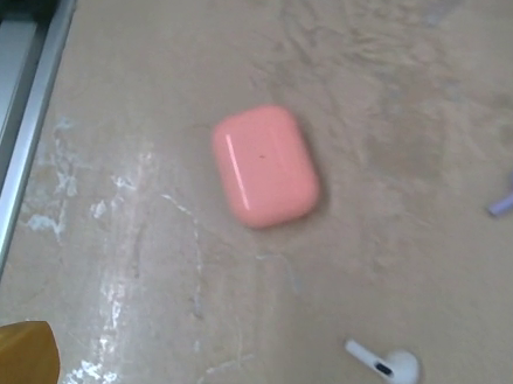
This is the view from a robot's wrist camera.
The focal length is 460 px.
[request] Along the line the hand is pointing, how far ahead of the fingertips does the coral-pink charging case at <265, 166> lie?
A) 129 mm
B) 181 mm
C) 255 mm
[reply] A
[request] to reach the coral-pink charging case at <265, 166> do the jaws go right?
A) No
B) Yes
[reply] A
